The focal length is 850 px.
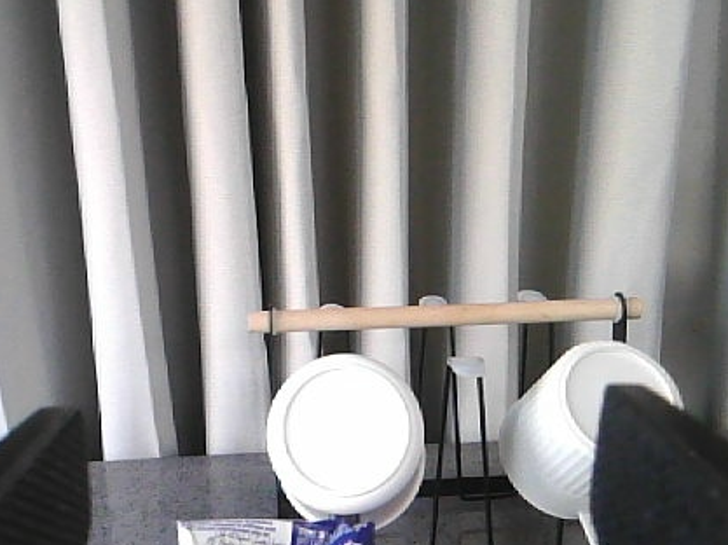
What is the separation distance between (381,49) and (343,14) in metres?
0.044

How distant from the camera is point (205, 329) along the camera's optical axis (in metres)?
0.668

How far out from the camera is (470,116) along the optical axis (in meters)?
0.614

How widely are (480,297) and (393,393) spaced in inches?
8.39

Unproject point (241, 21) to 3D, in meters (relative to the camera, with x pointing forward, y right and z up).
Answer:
(0.588, -0.085, 0.174)

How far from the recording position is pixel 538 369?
707mm

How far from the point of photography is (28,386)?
686mm

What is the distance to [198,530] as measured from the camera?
28.2 cm

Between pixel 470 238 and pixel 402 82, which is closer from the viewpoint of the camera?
pixel 402 82

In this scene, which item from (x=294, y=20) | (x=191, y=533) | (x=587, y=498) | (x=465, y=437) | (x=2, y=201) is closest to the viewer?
(x=191, y=533)

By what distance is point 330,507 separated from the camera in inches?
17.96

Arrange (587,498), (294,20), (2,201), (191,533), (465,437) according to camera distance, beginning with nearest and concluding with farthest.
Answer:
(191,533) < (587,498) < (294,20) < (2,201) < (465,437)

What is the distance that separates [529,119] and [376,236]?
146mm

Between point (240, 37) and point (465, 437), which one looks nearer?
point (240, 37)

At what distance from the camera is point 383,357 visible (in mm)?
661

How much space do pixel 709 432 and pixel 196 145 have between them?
0.549 meters

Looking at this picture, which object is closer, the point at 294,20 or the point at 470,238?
the point at 294,20

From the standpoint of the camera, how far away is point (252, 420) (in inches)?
27.53

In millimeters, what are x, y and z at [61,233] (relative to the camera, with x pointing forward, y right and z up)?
(671, -237, 31)

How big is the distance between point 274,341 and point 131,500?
0.160 metres

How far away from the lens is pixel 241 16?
0.588 metres

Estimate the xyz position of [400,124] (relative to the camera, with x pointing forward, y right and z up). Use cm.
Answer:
(60.4, 2.6, 10.5)
